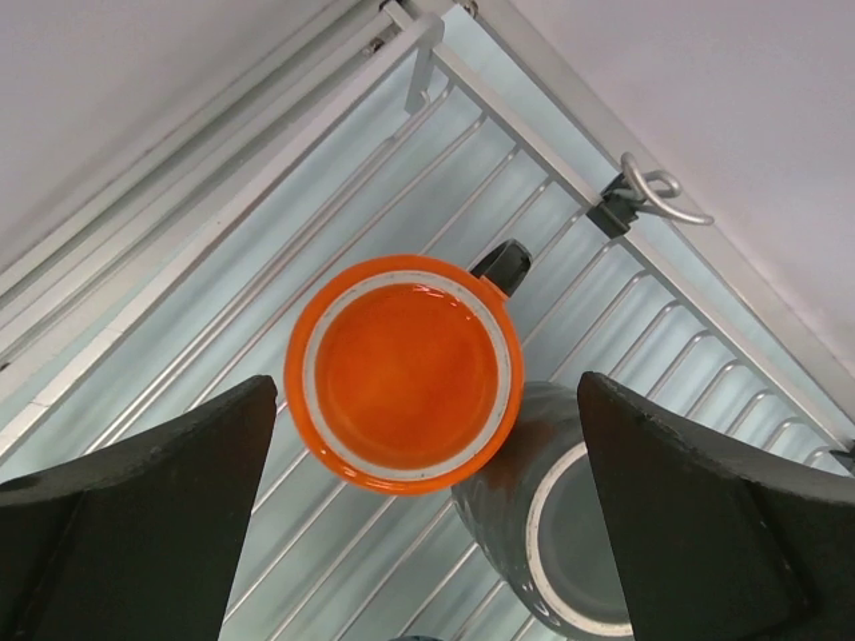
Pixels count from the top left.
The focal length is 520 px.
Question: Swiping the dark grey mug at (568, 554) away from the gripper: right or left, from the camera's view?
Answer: Right.

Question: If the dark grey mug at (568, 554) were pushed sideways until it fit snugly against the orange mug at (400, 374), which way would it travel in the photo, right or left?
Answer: Left.

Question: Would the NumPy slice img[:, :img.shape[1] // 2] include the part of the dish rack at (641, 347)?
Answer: No.

